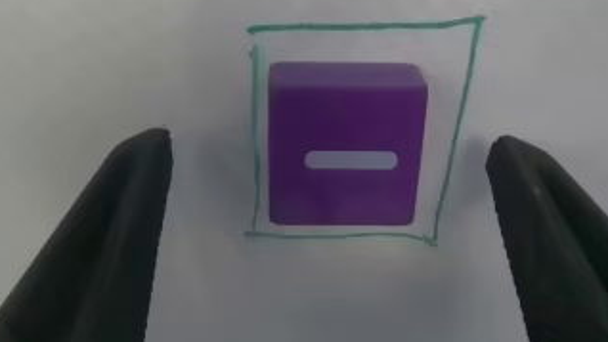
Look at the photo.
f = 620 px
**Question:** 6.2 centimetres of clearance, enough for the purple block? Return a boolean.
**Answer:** True

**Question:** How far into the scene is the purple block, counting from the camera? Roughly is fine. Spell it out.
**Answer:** Eleven centimetres.

